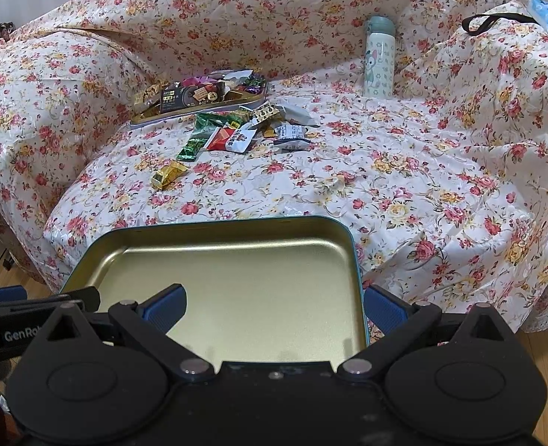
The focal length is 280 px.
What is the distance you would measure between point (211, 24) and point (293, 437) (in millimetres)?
686

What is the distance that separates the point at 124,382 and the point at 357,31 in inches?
27.09

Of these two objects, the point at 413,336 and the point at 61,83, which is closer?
the point at 413,336

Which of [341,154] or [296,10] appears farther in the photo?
[296,10]

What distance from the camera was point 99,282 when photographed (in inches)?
11.37

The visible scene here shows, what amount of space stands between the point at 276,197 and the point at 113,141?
0.43 m

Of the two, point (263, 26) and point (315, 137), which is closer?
point (315, 137)

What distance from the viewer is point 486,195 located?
279 millimetres

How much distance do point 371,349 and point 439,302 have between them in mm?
287

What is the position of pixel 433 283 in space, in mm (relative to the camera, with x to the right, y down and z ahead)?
(179, 69, 271)

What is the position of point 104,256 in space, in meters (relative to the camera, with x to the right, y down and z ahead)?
(-0.220, 0.044, 0.311)

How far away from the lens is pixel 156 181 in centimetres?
36.9

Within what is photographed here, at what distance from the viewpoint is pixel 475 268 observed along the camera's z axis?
254 mm

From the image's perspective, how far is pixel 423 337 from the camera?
0.225ft

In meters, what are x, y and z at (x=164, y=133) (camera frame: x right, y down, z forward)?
(-0.209, -0.169, 0.481)

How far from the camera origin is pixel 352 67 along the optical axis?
563 millimetres

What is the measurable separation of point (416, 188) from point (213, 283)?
10.42 inches

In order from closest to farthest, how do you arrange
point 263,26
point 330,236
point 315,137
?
point 330,236
point 315,137
point 263,26

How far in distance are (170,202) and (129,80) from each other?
0.46 m

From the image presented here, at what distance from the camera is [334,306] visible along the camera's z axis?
0.23 meters

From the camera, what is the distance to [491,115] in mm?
282

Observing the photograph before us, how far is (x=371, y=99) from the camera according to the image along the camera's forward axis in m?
0.49

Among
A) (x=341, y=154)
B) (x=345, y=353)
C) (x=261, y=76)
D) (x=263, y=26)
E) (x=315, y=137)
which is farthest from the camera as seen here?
(x=261, y=76)
